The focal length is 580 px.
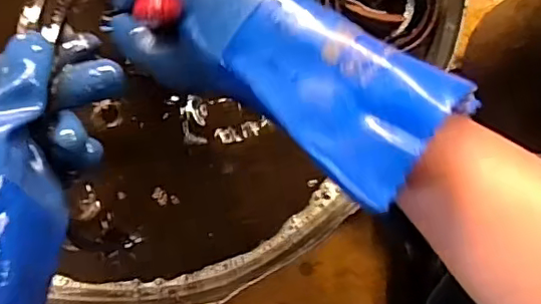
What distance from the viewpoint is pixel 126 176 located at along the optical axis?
458mm

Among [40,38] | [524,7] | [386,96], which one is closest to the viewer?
[386,96]

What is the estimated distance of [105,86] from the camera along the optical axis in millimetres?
333

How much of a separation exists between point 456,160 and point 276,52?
0.102 metres

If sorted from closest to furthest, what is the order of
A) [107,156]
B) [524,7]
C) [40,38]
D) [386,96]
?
[386,96] < [40,38] < [107,156] < [524,7]

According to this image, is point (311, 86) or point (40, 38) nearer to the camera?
point (311, 86)

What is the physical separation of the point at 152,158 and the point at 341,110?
0.725 feet

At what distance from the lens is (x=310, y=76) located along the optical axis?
0.952 feet

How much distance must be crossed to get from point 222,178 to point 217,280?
0.077 m

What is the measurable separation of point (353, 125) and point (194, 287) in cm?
22.7

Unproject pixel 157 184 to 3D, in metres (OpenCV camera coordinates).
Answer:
(-0.090, 0.024, 0.462)

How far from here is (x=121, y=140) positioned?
45.7 centimetres

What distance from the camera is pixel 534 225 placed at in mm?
279

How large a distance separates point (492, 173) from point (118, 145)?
0.919ft

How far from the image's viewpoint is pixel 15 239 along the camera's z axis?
294 millimetres

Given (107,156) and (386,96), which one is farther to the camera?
(107,156)

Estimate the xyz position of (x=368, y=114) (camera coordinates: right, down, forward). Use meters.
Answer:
(0.046, -0.018, 0.278)

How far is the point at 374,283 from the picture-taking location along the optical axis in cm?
75.8

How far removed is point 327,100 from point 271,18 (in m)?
0.052

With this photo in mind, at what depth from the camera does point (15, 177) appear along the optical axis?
0.292 meters

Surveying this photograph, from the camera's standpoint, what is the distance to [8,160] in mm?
288

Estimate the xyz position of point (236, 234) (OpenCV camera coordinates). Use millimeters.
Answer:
(-28, 63, 466)

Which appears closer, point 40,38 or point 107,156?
point 40,38
